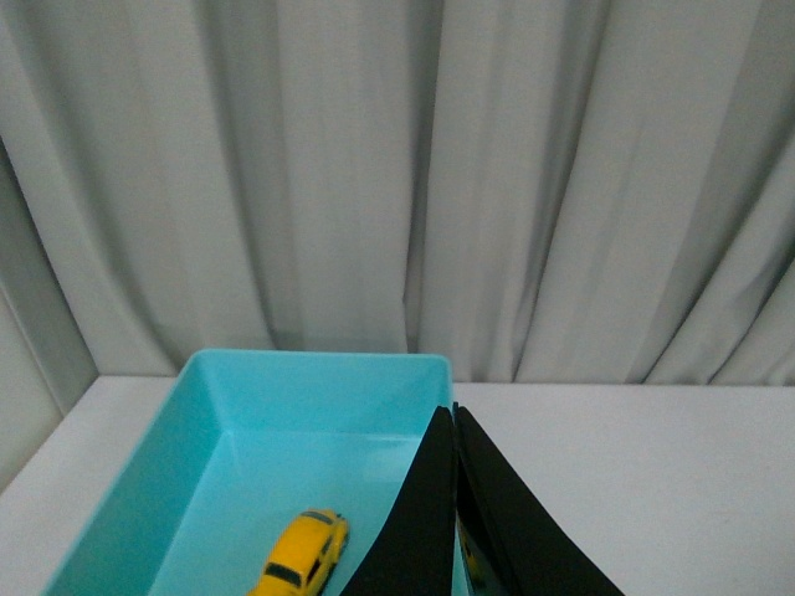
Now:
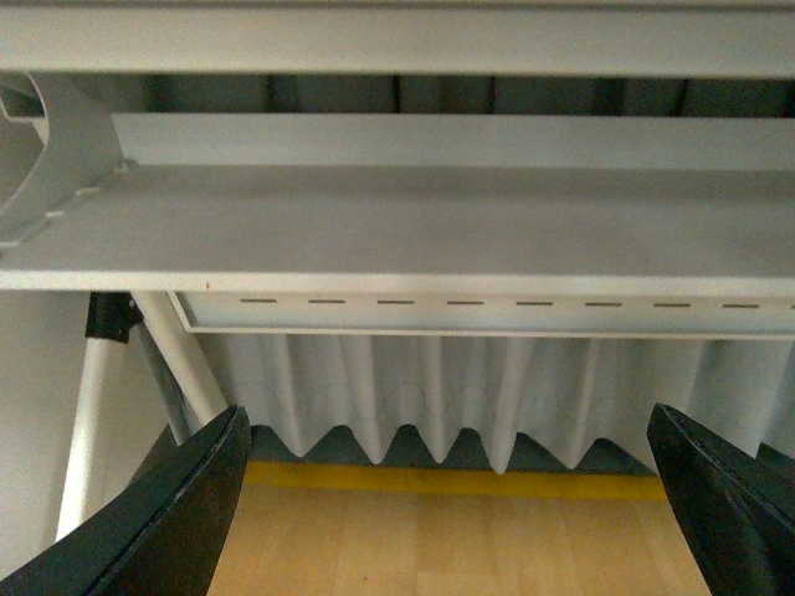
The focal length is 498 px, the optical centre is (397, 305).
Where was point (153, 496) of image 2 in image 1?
on the gripper
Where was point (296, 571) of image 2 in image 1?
out of view
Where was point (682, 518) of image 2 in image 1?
on the gripper
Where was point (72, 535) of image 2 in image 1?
on the gripper
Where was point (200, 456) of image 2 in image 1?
on the gripper
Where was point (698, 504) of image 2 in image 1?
on the gripper
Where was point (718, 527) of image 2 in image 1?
on the gripper
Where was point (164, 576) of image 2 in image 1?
on the gripper
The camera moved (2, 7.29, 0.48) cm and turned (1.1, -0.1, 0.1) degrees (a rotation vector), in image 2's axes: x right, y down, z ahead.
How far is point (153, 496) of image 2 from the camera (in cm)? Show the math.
Same point in image 1: it moves with the camera, so can't triangulate
Estimated depth ~ 7.2 cm
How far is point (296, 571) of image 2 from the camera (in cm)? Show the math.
Same point in image 1: out of view, so can't triangulate
Estimated depth ~ 72.1 cm
